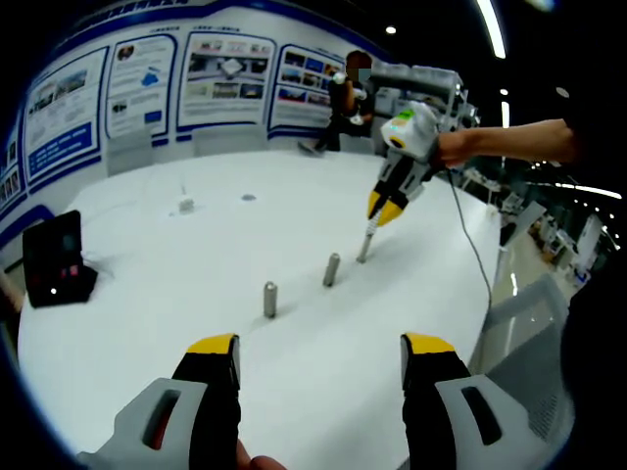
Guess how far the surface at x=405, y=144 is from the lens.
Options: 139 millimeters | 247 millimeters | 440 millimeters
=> 247 millimeters
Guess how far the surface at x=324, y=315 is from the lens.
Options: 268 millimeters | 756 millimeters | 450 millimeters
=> 268 millimeters
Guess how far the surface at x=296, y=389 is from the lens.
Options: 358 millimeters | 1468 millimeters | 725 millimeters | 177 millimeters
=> 177 millimeters
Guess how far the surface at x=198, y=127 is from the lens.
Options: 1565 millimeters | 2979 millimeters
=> 1565 millimeters
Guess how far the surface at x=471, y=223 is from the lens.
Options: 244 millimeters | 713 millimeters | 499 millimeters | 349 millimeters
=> 713 millimeters
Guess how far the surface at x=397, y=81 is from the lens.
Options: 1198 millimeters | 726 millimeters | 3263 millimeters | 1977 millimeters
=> 1977 millimeters
